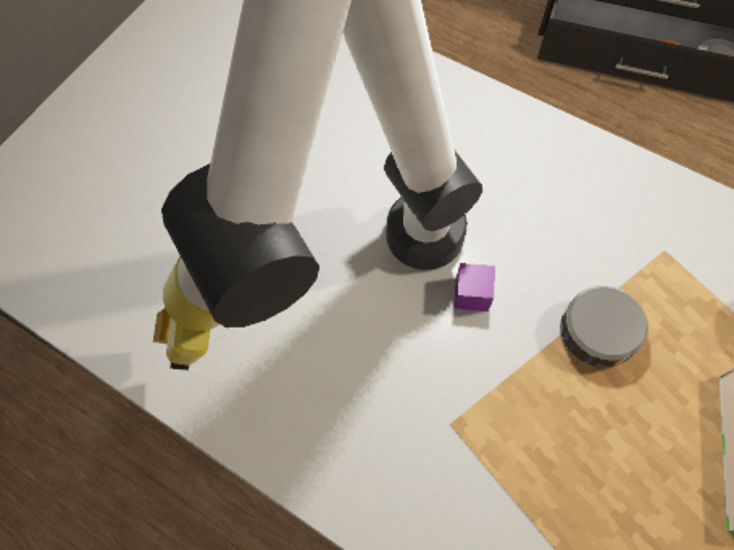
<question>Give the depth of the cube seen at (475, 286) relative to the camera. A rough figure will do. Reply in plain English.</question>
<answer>Roughly 27 inches from the viewpoint.</answer>
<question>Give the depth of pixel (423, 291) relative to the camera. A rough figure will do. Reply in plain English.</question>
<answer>Roughly 29 inches from the viewpoint.</answer>
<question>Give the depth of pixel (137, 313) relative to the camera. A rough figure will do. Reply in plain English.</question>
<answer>Roughly 29 inches from the viewpoint.</answer>
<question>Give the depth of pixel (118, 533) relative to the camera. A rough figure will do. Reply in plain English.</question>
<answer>Roughly 50 inches from the viewpoint.</answer>
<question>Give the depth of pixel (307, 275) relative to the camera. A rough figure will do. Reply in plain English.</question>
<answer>Roughly 15 inches from the viewpoint.</answer>
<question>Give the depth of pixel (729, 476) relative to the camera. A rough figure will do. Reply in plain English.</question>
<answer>Roughly 25 inches from the viewpoint.</answer>
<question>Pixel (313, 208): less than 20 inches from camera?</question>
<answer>no</answer>
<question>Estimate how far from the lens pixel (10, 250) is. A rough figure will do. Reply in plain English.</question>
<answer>30 inches.</answer>
